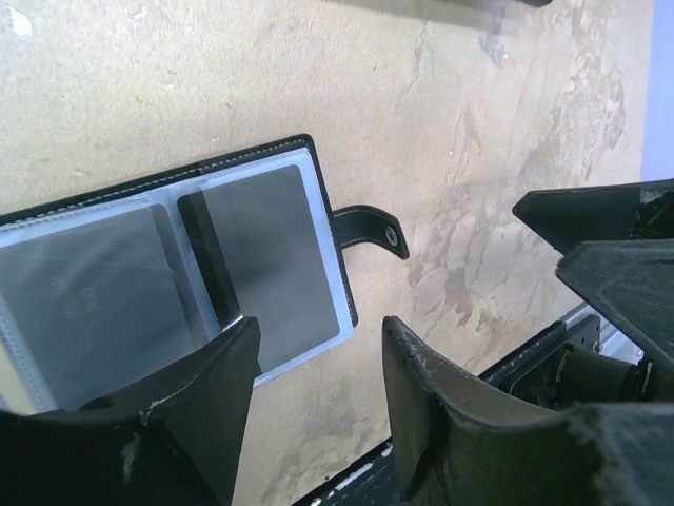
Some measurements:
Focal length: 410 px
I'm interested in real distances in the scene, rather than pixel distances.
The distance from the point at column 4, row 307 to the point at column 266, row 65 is 0.133 m.
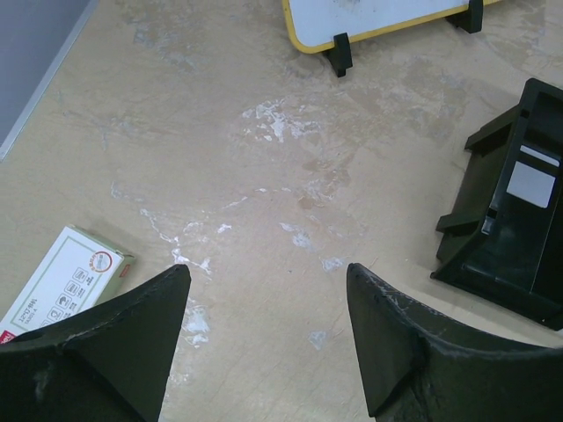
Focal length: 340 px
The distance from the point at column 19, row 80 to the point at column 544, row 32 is 0.557 m.
